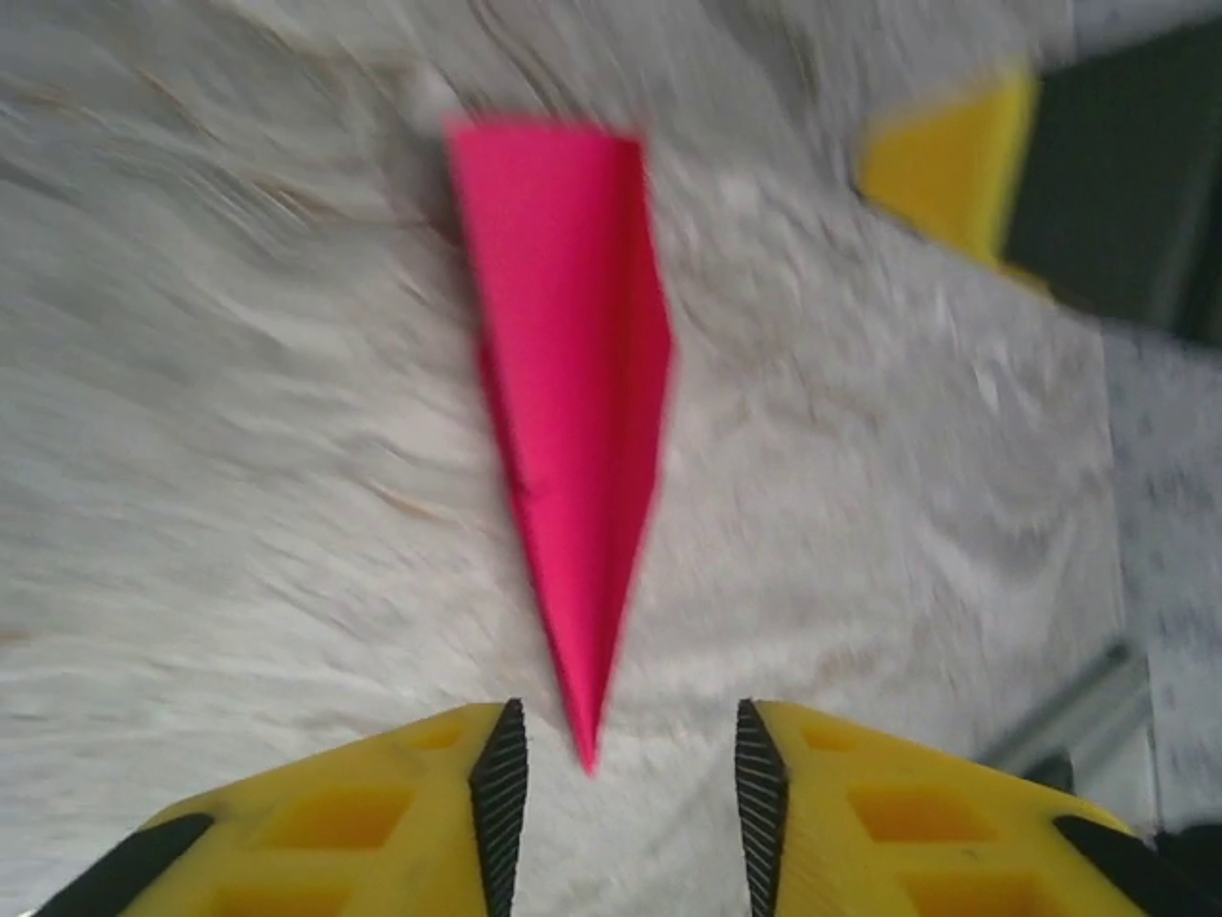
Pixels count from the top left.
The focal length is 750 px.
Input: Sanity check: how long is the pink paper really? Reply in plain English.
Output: The object referred to as the pink paper is roughly 6.1 in long.
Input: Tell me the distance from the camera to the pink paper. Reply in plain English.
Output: From the lens, the pink paper is about 9.0 in away.
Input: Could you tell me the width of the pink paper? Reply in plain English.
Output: Measured across, the pink paper comes to 1.9 in.
